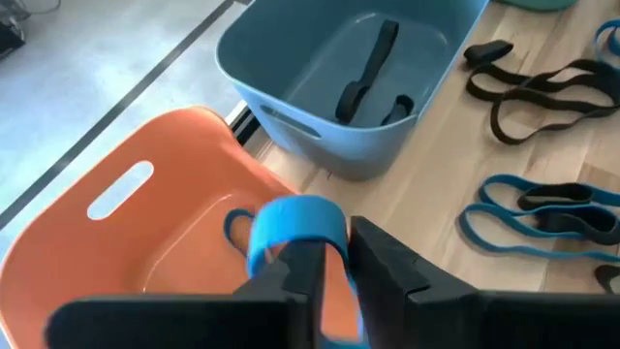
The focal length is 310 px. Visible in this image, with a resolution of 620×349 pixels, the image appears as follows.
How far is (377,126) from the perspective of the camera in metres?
0.352

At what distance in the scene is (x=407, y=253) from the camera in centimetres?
7.6

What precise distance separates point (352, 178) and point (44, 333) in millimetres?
260

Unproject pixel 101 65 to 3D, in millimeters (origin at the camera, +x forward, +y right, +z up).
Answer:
(1807, -1226, 650)

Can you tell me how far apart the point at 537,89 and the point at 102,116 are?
6.110 ft

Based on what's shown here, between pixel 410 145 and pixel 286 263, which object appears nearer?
pixel 286 263

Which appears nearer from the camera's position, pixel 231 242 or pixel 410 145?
pixel 231 242

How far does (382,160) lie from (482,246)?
0.392 feet

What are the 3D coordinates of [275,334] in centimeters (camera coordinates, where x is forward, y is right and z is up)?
(3.6, -0.4, -1.8)

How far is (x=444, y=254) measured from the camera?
11.17 inches

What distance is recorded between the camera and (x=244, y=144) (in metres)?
0.366

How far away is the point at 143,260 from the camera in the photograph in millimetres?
300

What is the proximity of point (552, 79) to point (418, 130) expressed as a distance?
0.514 feet

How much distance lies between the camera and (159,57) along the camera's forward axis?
177.2 centimetres

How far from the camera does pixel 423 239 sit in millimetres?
292

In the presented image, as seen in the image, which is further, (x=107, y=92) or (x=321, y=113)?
(x=107, y=92)

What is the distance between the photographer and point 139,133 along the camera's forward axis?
23.6 cm

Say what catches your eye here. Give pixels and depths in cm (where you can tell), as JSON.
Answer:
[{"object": "blue rubber band", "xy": [291, 228]}, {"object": "orange basket", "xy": [145, 228], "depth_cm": 28.8}]
